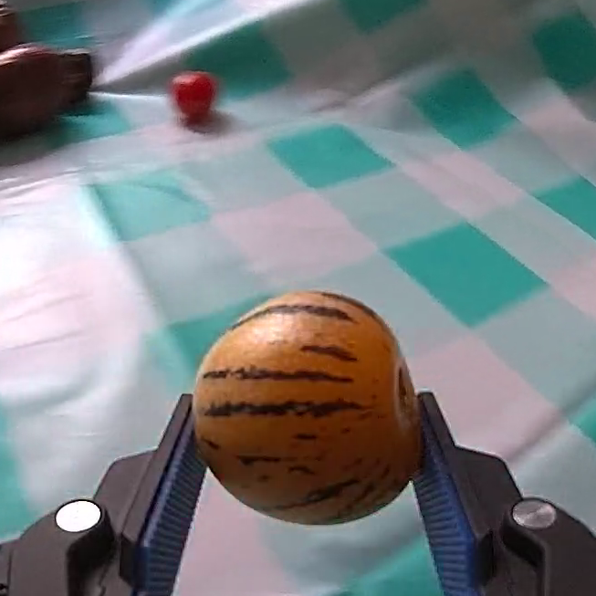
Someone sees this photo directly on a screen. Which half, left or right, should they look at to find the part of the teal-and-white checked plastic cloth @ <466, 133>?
Right

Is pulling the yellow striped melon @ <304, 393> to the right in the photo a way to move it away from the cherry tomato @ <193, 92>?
Yes

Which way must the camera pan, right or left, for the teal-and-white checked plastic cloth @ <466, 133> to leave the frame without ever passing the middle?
Left

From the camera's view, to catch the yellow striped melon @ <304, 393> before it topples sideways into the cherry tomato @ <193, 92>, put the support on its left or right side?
Left

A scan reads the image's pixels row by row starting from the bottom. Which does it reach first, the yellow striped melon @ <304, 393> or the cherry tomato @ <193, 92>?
The yellow striped melon

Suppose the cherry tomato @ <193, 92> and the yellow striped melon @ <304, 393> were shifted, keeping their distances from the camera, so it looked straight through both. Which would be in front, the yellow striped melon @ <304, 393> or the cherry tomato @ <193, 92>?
The yellow striped melon

